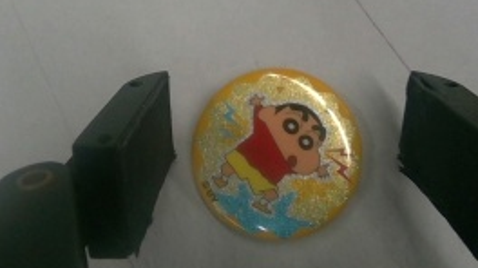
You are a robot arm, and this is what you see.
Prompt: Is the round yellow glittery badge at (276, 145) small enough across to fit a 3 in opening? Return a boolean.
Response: True

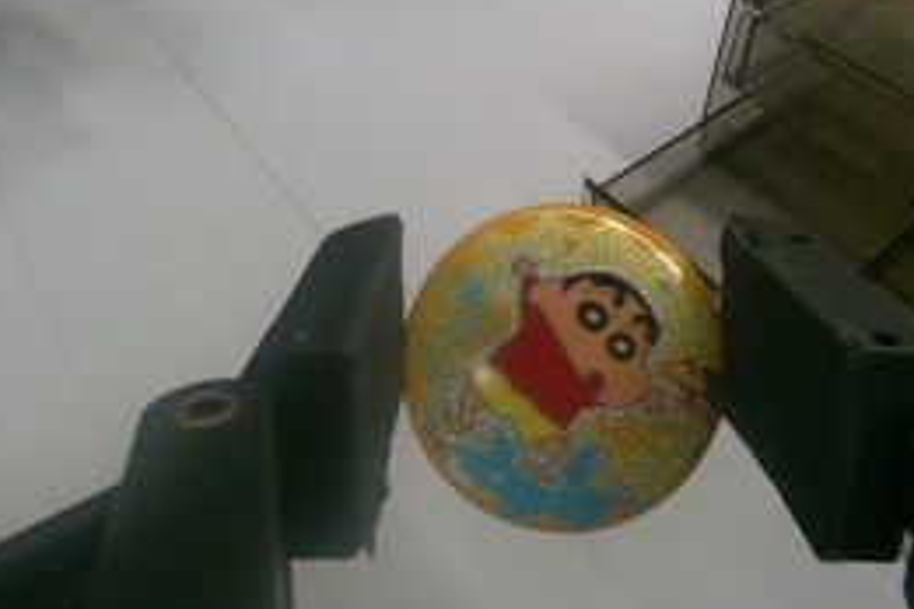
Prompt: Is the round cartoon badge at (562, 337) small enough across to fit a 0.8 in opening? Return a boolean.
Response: False

